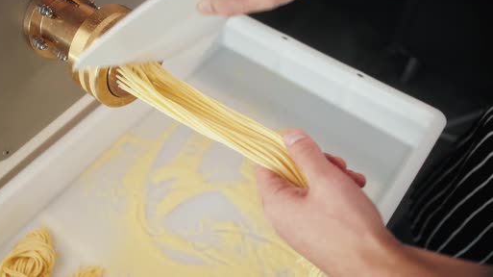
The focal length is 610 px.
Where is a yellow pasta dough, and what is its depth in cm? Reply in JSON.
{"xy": [209, 118], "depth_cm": 68.4}
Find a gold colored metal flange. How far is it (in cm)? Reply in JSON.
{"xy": [74, 34], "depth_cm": 65.6}
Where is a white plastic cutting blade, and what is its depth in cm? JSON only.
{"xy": [162, 23], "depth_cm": 56.9}
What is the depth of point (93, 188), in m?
0.87
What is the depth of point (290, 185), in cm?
65.7
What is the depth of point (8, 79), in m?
0.69
